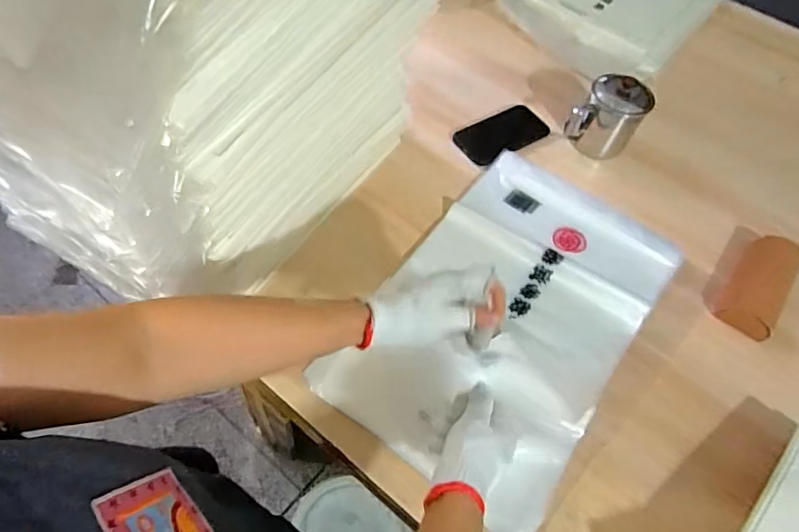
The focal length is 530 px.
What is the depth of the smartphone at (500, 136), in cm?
84.2
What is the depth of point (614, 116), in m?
0.759
